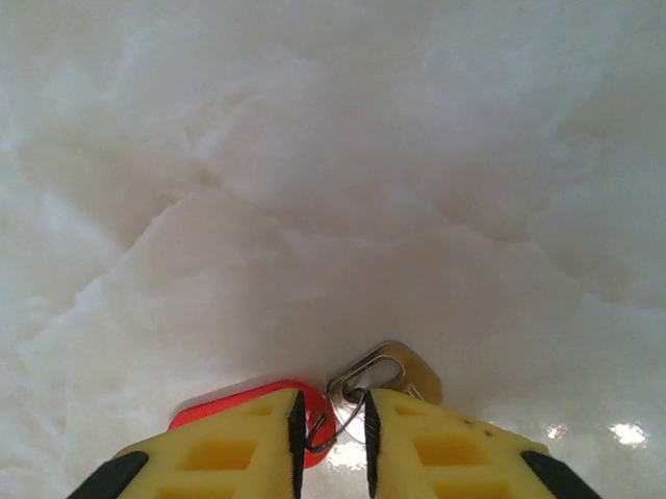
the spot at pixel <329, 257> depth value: 9.2 cm
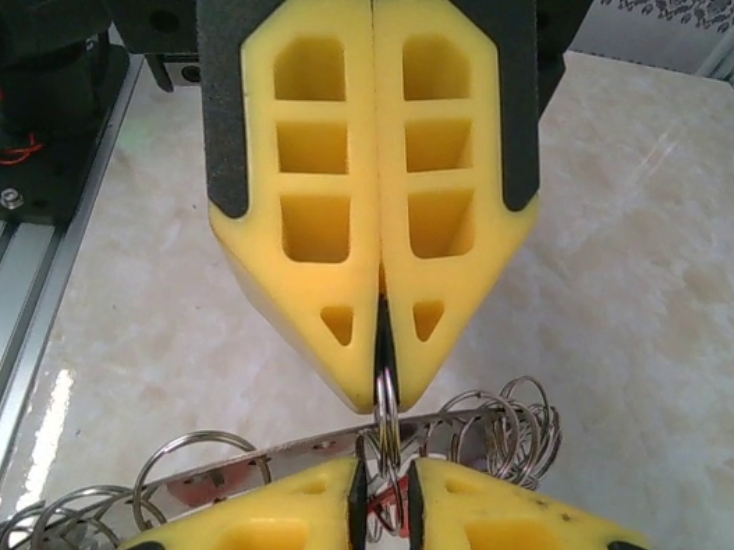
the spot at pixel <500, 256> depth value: 8.6 cm
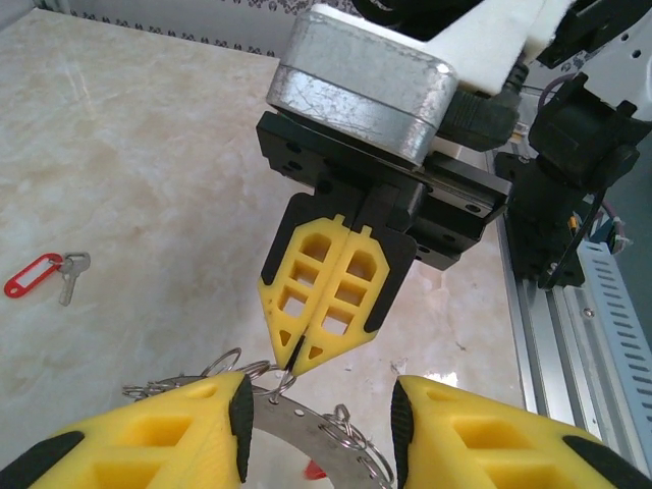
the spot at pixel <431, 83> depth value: 8.9 cm
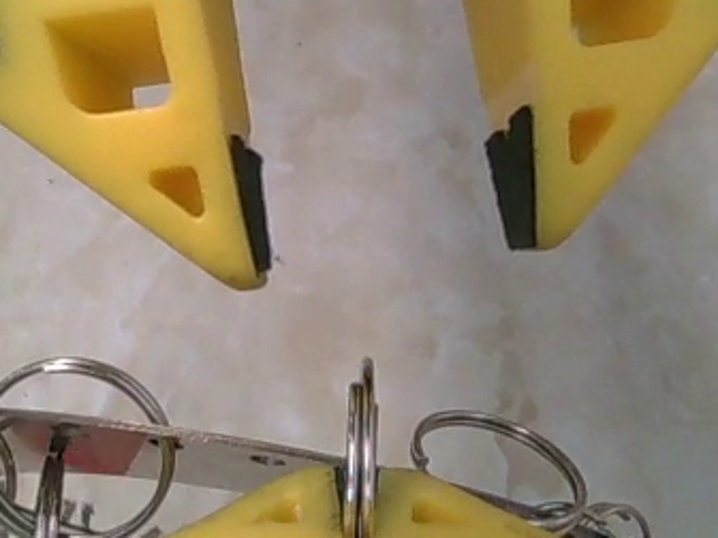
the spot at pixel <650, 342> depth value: 37.9 cm
